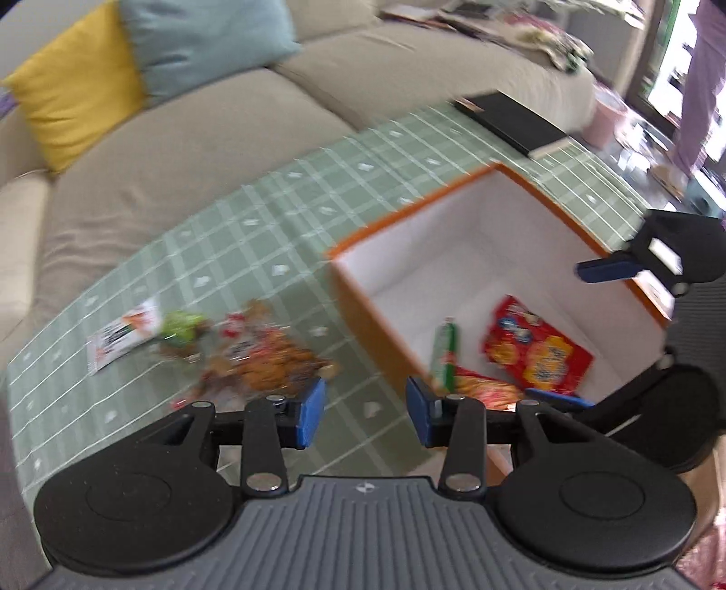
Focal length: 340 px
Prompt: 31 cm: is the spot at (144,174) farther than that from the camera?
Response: Yes.

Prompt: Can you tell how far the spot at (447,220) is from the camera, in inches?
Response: 14.0 in.

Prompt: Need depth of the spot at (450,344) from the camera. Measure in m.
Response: 0.322 m.

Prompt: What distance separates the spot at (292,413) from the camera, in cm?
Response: 9.8 cm.

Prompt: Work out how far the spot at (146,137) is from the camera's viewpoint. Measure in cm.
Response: 57.7 cm.

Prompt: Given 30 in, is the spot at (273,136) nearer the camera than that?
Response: Yes.

